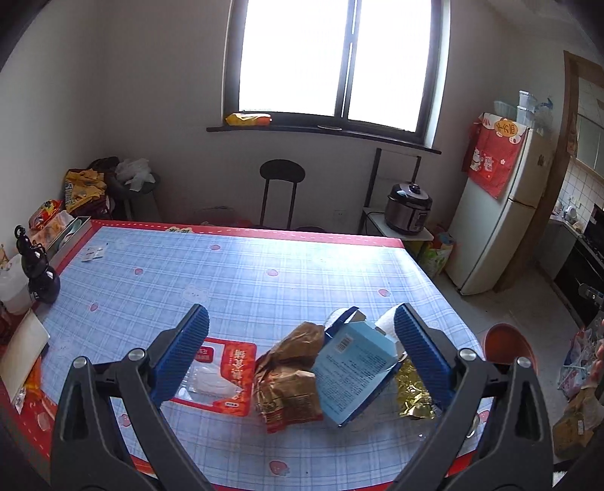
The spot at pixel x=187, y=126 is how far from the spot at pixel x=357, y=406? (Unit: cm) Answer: 140.5 cm
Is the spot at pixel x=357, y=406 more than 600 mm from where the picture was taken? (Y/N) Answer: N
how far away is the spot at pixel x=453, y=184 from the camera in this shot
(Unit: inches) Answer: 61.5 in
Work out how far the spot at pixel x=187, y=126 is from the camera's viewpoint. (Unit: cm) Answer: 107.7 cm
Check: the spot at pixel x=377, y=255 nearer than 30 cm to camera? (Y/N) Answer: N
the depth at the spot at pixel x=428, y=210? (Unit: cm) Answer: 121.9 cm
